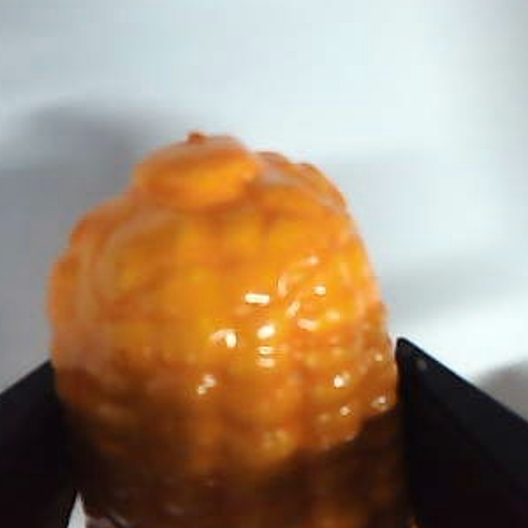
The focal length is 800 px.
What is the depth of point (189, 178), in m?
0.102
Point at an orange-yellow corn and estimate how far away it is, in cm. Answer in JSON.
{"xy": [219, 314], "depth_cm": 9.3}
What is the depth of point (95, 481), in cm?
10.5
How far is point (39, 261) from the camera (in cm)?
18.3
